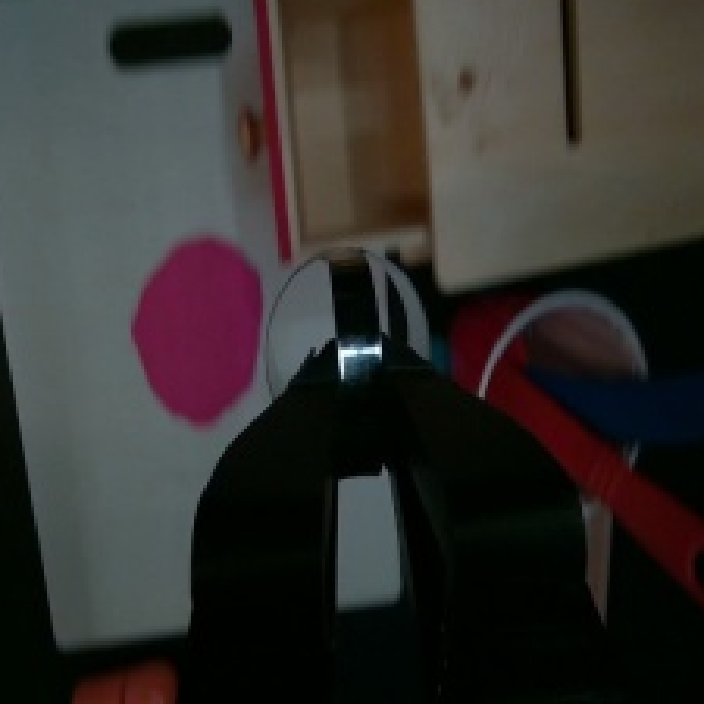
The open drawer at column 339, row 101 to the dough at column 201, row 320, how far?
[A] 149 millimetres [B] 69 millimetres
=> [A]
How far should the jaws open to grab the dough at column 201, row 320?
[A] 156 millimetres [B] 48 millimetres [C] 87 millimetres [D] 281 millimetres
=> [C]
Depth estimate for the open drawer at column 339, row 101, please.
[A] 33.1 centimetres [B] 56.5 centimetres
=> [A]
